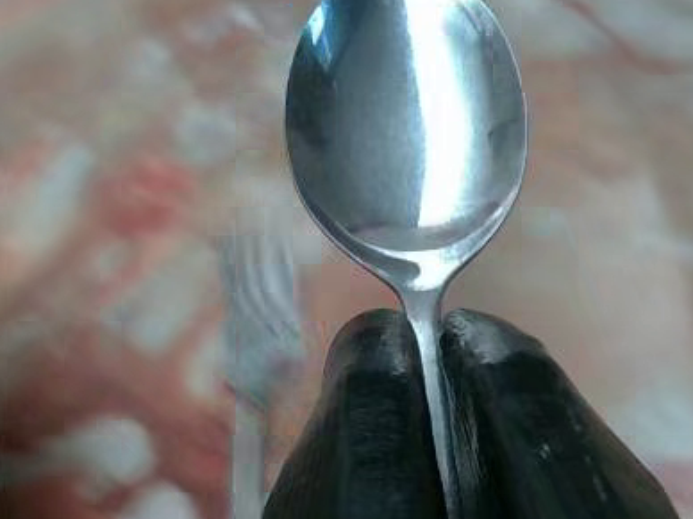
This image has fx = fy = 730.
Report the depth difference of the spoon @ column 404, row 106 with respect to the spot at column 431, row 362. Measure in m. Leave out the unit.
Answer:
0.023
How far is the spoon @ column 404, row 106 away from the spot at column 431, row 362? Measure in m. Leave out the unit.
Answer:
0.046
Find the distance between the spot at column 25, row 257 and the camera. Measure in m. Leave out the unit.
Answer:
0.270
